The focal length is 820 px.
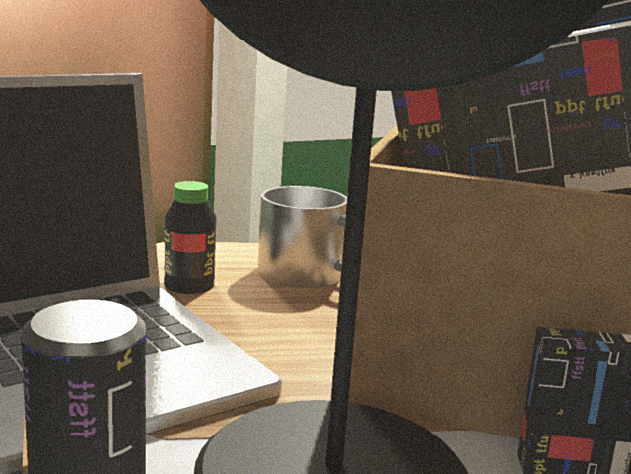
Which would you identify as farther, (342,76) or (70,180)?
(70,180)

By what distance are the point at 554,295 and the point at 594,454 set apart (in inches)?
3.82

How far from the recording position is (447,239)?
1.704ft

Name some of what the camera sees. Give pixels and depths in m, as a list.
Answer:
- mug (301, 236): 0.759 m
- box (593, 402): 0.485 m
- laptop (20, 244): 0.650 m
- bottle (189, 240): 0.727 m

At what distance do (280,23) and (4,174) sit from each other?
1.427 ft

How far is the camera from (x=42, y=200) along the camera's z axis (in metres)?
0.66

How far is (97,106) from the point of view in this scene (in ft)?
2.22

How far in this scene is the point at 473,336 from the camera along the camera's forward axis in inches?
20.98

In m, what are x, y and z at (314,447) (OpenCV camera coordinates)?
(-0.001, 0.124, 0.486)

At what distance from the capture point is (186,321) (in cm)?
65.8

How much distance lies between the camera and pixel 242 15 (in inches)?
10.35

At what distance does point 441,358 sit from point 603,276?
4.55 inches

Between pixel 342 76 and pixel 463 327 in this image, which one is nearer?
pixel 342 76

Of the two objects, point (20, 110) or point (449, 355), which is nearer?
point (449, 355)

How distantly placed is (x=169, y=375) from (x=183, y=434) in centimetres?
5.8

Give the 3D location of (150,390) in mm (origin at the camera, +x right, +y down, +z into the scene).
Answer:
(-110, 102, 549)

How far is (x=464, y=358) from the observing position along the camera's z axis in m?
0.54

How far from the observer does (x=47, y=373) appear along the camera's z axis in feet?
1.12
